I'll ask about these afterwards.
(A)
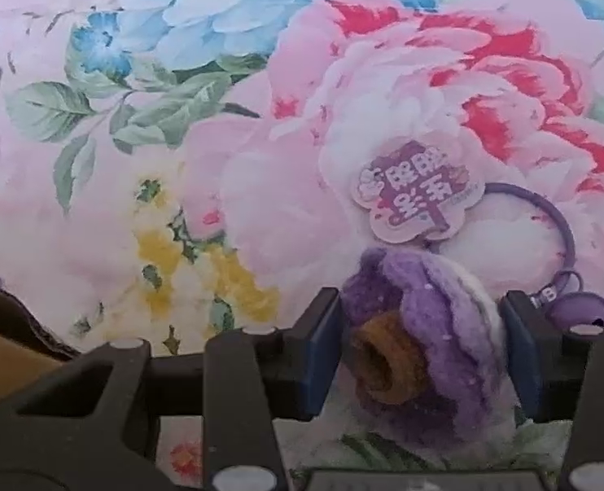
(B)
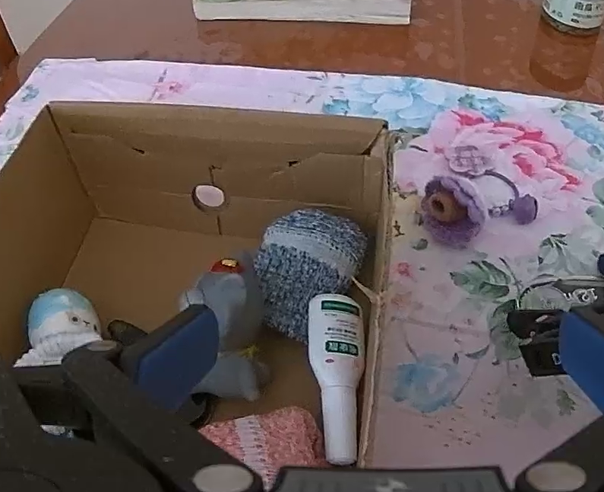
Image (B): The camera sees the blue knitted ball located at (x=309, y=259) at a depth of 325 mm.
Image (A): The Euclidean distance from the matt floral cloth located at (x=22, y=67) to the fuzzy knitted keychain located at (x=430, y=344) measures 203 mm.
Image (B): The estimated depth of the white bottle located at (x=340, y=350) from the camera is 297 mm.
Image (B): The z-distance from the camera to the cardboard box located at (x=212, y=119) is 313 mm.
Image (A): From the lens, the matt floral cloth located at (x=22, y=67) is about 232 mm away.
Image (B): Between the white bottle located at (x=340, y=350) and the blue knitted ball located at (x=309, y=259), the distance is 57 mm.
